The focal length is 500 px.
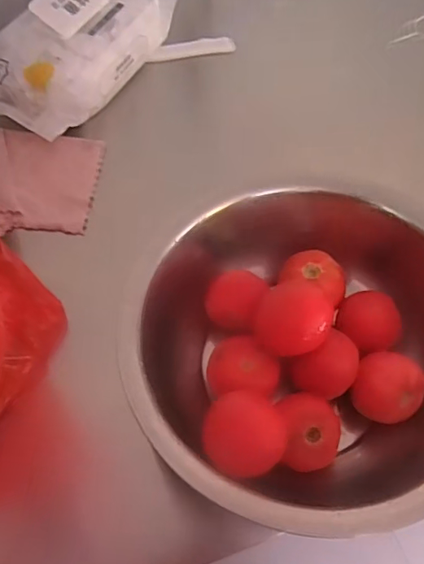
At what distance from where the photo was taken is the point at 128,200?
2.751 feet

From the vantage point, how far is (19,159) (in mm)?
655

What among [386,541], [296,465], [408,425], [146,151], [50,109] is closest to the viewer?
[296,465]

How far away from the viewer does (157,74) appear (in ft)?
2.581

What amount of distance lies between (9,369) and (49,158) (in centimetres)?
30.0

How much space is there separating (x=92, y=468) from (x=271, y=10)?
0.876 meters

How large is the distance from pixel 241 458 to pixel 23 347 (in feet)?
0.821

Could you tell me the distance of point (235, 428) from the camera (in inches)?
16.11

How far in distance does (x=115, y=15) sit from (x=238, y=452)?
0.580 metres

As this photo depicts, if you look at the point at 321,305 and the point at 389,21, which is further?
the point at 389,21

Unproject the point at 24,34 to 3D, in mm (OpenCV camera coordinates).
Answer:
(-245, -319, 672)

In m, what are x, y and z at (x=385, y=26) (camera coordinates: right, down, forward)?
(0.273, -0.402, 0.852)

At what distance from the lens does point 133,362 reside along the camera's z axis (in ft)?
1.387

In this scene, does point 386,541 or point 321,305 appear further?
point 386,541

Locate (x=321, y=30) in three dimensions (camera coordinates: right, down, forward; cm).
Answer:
(17.6, -40.3, 86.3)

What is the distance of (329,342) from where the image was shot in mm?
469

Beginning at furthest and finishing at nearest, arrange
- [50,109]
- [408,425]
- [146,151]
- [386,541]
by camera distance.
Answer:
[386,541]
[146,151]
[50,109]
[408,425]

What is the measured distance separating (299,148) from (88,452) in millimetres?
700

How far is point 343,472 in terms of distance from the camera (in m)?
0.509

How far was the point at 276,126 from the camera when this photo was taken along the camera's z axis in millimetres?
911

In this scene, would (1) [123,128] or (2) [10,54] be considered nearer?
(2) [10,54]

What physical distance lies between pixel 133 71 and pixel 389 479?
61.1 centimetres

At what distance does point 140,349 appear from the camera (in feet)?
1.431
